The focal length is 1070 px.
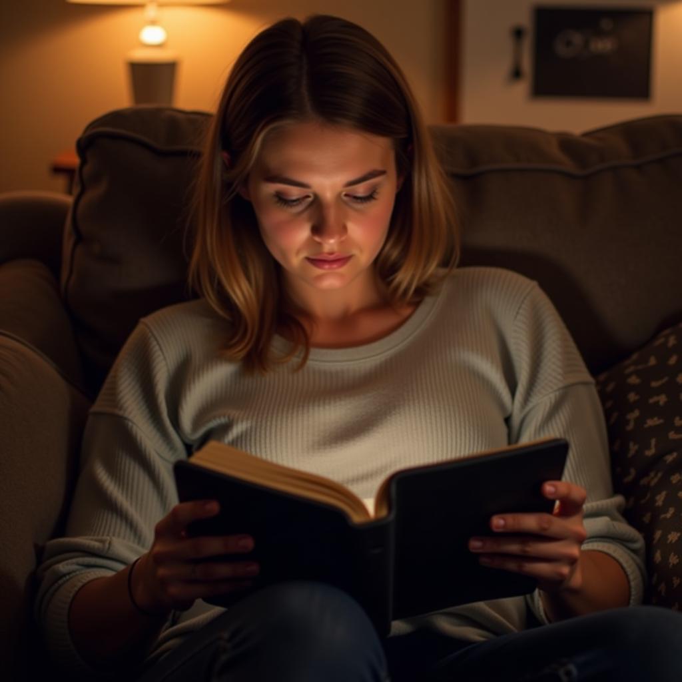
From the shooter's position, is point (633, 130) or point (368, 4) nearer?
point (633, 130)

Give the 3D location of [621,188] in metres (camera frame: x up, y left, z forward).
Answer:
(0.22, -0.41, 1.58)

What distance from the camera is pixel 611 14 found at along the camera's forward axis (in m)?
2.99

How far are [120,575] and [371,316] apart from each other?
488mm

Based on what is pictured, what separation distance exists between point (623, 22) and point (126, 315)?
2.00m

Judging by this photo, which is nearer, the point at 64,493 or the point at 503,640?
the point at 503,640

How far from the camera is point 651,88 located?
3051 millimetres

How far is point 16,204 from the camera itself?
1775 mm

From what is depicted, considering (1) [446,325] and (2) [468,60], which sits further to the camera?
(2) [468,60]

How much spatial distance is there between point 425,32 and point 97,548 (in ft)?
7.42

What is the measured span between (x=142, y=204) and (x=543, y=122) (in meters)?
1.82

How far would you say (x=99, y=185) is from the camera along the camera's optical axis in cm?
158

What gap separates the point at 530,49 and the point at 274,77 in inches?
75.5

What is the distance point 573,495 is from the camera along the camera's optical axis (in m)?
1.03

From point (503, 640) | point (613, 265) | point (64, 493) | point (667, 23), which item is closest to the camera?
point (503, 640)

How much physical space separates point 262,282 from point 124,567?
43 cm

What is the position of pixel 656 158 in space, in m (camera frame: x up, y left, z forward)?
(0.27, -0.47, 1.60)

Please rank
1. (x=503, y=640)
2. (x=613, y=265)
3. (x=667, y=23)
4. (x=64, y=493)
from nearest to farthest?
(x=503, y=640)
(x=64, y=493)
(x=613, y=265)
(x=667, y=23)

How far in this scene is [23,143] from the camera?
317cm

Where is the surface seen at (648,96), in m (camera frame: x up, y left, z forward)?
(0.70, -0.88, 3.06)

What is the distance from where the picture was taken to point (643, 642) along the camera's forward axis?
95cm

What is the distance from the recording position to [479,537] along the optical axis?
102 centimetres

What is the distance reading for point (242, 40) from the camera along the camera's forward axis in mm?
3057
